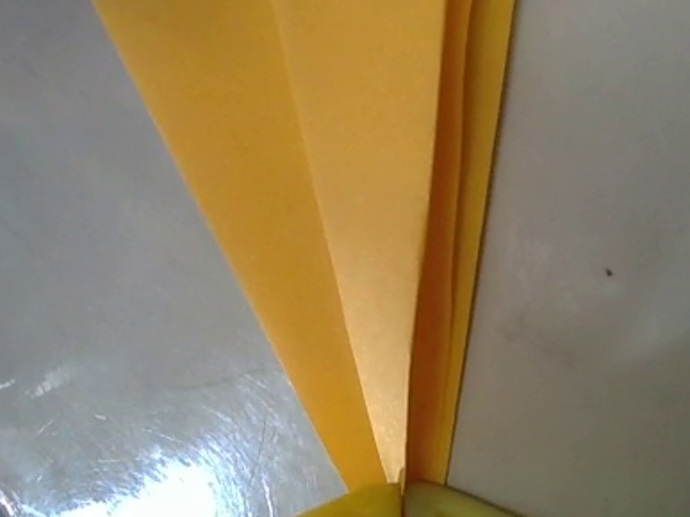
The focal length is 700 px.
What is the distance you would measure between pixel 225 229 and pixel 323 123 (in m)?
0.03

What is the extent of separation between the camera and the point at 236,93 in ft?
0.31

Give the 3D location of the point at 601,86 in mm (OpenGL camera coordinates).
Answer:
(22, 15, -59)

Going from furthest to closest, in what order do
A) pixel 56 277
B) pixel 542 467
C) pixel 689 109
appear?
1. pixel 56 277
2. pixel 542 467
3. pixel 689 109

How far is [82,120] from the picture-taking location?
0.13 metres

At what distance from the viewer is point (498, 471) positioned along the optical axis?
0.08 m

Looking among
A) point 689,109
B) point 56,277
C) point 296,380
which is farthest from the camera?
point 56,277

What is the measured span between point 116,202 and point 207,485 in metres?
0.06

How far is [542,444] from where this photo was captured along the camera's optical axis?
0.07m

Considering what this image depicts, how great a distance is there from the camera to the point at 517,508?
79 millimetres

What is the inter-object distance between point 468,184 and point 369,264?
1.8 centimetres

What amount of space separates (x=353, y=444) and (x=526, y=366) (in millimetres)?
32

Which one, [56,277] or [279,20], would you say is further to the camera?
[56,277]

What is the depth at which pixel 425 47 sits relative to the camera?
70 millimetres

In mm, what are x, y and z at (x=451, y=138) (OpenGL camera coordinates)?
(11, 12, -70)

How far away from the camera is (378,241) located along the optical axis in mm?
82

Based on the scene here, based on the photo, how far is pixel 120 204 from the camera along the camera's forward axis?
12.8cm

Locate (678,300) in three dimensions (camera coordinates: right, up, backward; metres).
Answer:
(0.029, -0.004, -0.059)

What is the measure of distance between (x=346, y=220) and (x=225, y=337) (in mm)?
40

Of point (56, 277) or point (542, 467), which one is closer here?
point (542, 467)

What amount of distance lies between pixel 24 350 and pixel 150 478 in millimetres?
59

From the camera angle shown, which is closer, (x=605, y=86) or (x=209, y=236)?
(x=605, y=86)

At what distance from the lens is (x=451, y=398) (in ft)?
0.27
